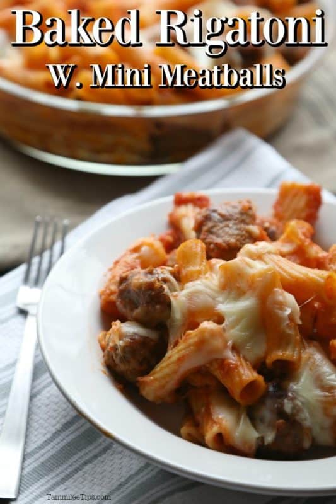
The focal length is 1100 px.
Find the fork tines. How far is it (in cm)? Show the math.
Location: (45, 248)
Endpoints: (31, 285), (55, 218)
Span in the image = √((55 - 31)² + (285 - 218)²) = 71 px
Physical span ≈ 4.0 cm
Depth = focal length × physical span / span in the image = 1100 × 4.0 / 71 = 62.0 cm
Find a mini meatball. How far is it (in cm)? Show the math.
Location: (228, 229)
Endpoints: (198, 237), (256, 220)
Span in the image = √((256 - 198)² + (237 - 220)²) = 60 px
Physical span ≈ 2.9 cm
Depth = focal length × physical span / span in the image = 1100 × 2.9 / 60 = 53.2 cm
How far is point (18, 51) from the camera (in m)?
0.72
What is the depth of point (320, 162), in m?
0.72
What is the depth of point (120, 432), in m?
0.45
